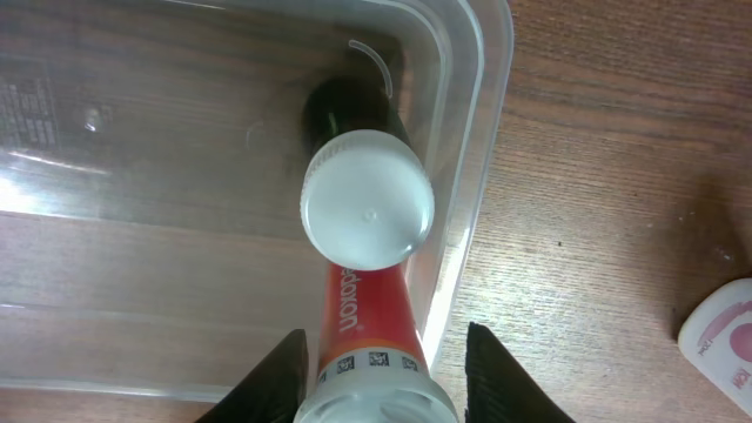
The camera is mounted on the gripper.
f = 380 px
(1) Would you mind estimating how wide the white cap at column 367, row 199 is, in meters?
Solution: 0.028 meters
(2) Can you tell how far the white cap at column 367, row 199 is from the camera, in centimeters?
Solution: 8.0 centimeters
